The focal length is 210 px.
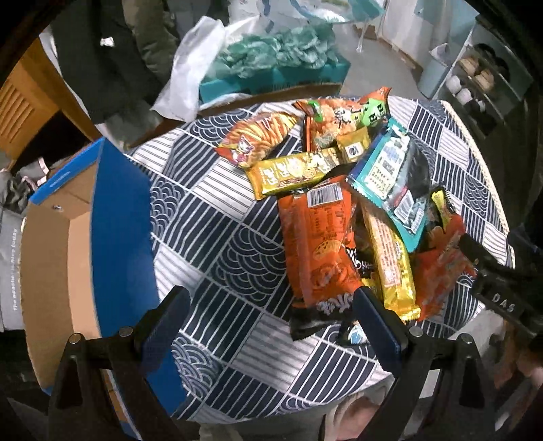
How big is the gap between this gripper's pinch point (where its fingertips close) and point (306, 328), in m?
0.091

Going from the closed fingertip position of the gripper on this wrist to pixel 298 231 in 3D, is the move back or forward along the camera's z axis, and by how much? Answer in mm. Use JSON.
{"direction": "forward", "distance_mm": 58}

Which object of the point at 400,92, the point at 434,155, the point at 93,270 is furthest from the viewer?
the point at 400,92

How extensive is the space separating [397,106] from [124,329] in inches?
17.56

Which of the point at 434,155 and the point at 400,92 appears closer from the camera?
the point at 434,155

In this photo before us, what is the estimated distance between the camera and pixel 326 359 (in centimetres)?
19.0

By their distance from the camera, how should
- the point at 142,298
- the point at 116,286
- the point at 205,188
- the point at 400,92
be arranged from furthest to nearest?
the point at 400,92 > the point at 205,188 > the point at 142,298 > the point at 116,286

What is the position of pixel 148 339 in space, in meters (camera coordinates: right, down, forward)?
(-0.046, 0.042, 0.060)

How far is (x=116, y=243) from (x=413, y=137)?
0.447 metres

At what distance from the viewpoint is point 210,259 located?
220 mm

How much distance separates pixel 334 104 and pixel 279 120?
0.077 metres

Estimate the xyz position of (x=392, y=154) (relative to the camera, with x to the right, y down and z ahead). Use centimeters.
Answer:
(12.7, -7.7, 18.1)

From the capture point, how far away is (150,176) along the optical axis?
0.261 m

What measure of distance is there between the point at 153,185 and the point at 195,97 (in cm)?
20.6

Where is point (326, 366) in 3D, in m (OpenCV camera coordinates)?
(0.063, 0.153, 0.186)

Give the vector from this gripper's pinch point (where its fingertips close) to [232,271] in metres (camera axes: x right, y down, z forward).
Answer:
(-0.040, 0.013, 0.089)

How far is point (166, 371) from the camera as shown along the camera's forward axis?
0.166 meters

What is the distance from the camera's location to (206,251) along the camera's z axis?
8.75 inches

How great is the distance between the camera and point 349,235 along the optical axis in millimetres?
190

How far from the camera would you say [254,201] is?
0.811ft

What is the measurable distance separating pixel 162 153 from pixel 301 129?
20.5 cm

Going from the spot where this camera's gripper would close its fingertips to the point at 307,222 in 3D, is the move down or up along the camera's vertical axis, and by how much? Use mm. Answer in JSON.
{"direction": "up", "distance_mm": 40}

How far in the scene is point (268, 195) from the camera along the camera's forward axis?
9.34 inches

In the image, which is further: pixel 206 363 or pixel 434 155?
pixel 434 155

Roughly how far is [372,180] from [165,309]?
178 mm

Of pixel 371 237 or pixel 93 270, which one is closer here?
pixel 93 270

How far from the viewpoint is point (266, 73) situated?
12.68 inches
